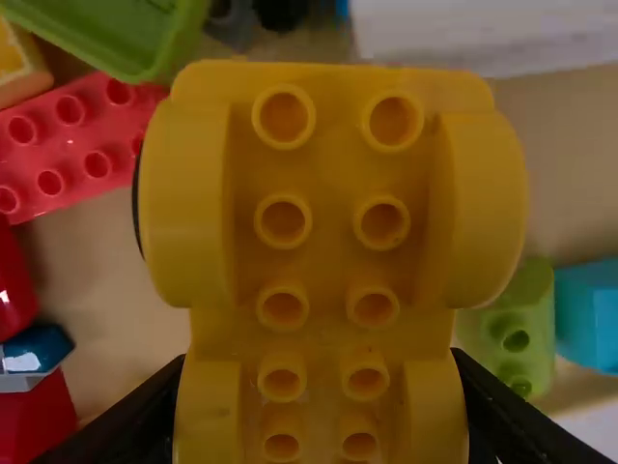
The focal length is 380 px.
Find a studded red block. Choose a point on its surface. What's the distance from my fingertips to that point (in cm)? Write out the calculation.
Where the fingertips would meet: at (319, 372), depth ≈ 9.5 cm
Studded red block: at (71, 140), depth ≈ 11.2 cm
Ahead = object depth − fingertip depth = 11.2 − 9.5 = 1.7 cm
Right of the fingertips ≈ -7.4 cm
Down from the fingertips ≈ -6.3 cm
Straight-line distance = √(ahead² + right² + down²) = √(1.7² + (-7.4)² + (-6.3)²) = 9.9 cm
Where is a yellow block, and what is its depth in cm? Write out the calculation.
Position in the image: (329, 207)
Edges: (147, 262), (516, 262)
Apparent size = 516 − 147 = 369 px
Actual size ≈ 5.3 cm
Depth = focal length × actual size / apparent size = 380 × 5.3 / 369 = 5.5 cm
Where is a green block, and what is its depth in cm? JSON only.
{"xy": [509, 335], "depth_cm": 11.2}
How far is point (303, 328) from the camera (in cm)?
6.7
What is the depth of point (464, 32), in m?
0.07
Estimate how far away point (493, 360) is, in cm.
11.3
